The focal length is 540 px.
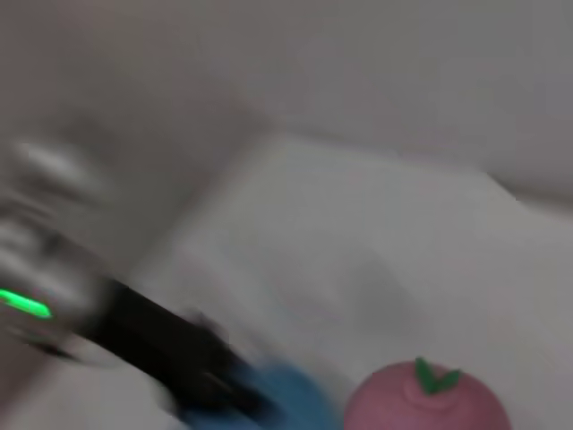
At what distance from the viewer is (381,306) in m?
0.533

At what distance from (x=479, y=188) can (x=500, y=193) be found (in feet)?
0.077

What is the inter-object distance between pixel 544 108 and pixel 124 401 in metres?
0.536

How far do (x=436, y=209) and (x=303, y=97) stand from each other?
0.235 meters

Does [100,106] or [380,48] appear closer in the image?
[380,48]

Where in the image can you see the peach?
(429, 405)

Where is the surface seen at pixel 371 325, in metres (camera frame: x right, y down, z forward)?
(0.076, 0.106, 0.524)

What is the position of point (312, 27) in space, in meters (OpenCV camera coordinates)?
(0.021, -0.194, 0.560)

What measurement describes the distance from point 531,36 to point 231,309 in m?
0.431

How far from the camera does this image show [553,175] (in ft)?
1.579

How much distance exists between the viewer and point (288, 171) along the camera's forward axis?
31.81 inches

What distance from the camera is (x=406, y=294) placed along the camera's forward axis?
528mm

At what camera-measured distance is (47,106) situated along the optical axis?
87.8cm

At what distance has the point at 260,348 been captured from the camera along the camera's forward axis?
58.0cm

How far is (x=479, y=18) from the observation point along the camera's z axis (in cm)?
40.3

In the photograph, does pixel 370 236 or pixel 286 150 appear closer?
pixel 370 236

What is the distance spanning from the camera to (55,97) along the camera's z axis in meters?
0.876
